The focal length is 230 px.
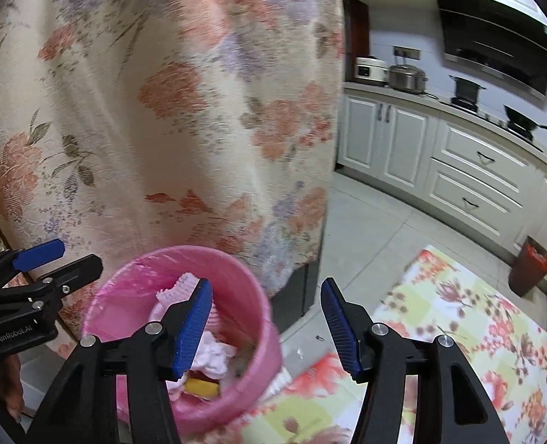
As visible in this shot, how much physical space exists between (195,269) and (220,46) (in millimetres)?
313

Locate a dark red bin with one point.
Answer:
(529,266)

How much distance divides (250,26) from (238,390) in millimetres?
439

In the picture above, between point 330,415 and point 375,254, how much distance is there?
113.1 cm

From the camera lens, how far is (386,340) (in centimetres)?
6.8

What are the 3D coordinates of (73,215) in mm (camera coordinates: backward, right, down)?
(-217, -254, -10)

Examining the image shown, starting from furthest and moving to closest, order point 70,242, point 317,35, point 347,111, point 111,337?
point 347,111, point 317,35, point 111,337, point 70,242

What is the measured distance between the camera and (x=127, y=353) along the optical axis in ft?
0.199

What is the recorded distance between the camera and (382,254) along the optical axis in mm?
1195

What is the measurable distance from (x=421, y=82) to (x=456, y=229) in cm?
106.8

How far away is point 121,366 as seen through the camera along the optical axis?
0.057 metres

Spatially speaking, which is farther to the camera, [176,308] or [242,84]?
[242,84]

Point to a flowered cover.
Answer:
(454,332)

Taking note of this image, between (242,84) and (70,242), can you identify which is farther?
(242,84)

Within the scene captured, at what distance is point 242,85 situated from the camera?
0.967 feet

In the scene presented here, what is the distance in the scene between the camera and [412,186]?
1447 mm

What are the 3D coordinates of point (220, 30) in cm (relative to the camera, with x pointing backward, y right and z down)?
(-22.4, -6.6, -25.2)

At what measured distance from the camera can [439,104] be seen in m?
1.016

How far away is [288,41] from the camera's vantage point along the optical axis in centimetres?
29.8
